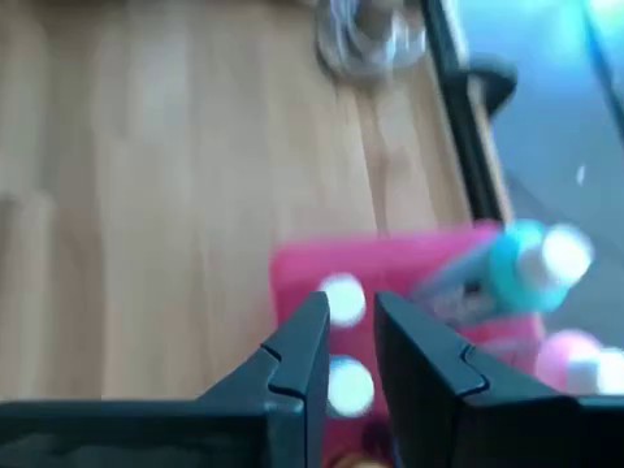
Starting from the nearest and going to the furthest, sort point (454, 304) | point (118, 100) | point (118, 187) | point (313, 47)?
point (454, 304)
point (118, 187)
point (118, 100)
point (313, 47)

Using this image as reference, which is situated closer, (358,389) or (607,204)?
(358,389)

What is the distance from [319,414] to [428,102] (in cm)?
41.3

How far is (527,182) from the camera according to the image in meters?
1.460

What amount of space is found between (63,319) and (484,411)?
1.082 ft

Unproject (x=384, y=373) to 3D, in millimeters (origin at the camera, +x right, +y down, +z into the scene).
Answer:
(16, 31, 93)

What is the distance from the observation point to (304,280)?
0.295 metres

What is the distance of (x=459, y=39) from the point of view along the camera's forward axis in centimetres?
44.2

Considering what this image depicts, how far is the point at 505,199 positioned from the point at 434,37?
0.190m

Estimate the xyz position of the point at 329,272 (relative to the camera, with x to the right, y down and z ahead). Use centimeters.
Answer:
(1.3, 2.7, 29.8)

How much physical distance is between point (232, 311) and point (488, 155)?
11.10 inches

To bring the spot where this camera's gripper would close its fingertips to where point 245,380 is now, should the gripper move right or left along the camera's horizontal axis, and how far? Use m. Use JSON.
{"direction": "left", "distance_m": 0.022}

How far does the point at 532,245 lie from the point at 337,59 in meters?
0.271

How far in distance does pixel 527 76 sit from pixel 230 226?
1685mm

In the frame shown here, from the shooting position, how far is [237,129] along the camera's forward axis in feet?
1.258

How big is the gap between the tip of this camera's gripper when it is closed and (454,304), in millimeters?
185

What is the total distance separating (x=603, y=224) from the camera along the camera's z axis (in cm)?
146.1

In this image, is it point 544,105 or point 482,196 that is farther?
point 544,105

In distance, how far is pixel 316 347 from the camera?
0.072 metres

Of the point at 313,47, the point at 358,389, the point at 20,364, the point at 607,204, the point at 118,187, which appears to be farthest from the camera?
the point at 607,204

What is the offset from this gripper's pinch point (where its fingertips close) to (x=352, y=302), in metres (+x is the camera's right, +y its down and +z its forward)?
(0.012, 0.021, 0.136)

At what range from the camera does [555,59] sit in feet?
5.548

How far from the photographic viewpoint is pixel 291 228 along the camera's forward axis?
14.23 inches

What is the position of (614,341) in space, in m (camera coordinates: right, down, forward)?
(0.966, 0.343, 1.317)

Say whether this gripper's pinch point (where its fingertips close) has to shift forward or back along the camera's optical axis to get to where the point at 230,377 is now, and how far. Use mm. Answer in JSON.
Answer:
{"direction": "back", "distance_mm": 48}

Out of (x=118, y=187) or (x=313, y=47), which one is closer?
(x=118, y=187)

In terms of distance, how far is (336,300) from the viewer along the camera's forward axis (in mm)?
245
